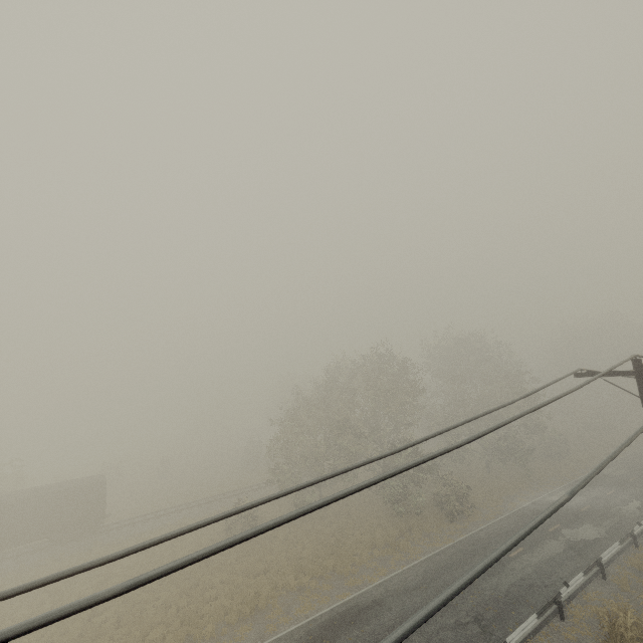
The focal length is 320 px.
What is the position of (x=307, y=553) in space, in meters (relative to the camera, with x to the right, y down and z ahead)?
(-0.99, 16.93, 23.50)

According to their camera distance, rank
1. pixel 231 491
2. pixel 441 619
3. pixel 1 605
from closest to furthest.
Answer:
pixel 441 619 < pixel 1 605 < pixel 231 491

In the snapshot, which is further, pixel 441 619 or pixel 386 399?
pixel 386 399

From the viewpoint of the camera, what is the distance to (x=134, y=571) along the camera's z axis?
77.4 ft

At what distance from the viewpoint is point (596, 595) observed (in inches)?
670

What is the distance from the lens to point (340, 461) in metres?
29.0

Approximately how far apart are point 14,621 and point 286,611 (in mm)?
16566

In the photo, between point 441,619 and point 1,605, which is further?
point 1,605

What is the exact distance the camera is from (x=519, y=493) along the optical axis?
31.1 m

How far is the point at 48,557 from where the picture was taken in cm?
2620

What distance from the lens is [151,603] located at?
1977 centimetres

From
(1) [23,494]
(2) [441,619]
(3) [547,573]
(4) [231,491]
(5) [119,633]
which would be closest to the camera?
(2) [441,619]

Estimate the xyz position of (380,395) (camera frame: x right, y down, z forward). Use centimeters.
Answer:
(532, 669, 2911)

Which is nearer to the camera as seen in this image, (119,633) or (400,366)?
(119,633)

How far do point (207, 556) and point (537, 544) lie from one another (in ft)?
91.9

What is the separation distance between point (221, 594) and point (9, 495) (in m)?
21.4

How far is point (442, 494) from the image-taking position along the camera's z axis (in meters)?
28.6
